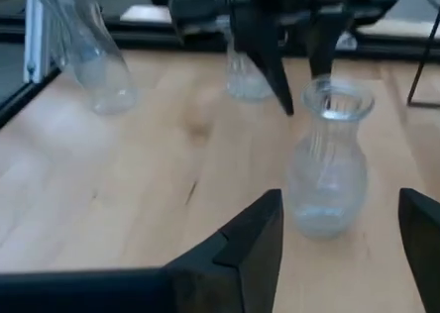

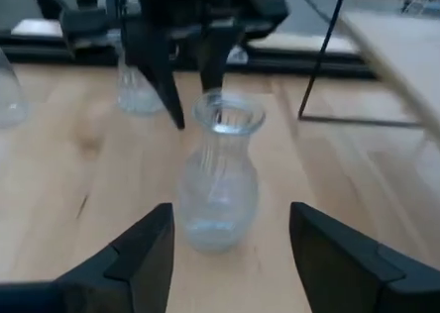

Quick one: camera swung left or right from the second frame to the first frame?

left

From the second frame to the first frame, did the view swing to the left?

yes

